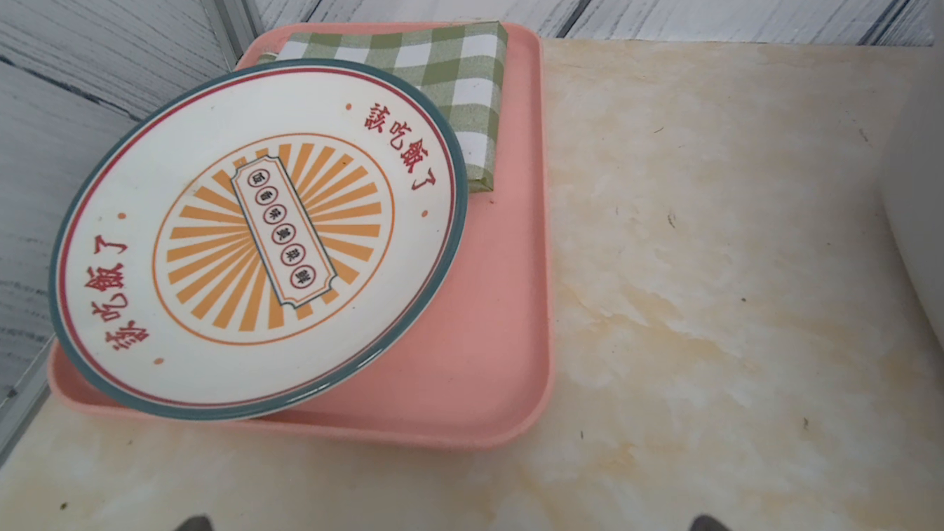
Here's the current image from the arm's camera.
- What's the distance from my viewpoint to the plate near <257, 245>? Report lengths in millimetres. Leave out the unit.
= 237
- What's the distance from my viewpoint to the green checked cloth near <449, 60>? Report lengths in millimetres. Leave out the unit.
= 318
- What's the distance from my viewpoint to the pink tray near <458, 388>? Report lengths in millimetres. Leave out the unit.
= 197
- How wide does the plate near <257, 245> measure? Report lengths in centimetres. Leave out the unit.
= 19.6
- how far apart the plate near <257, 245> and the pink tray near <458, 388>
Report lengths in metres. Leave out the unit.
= 0.121
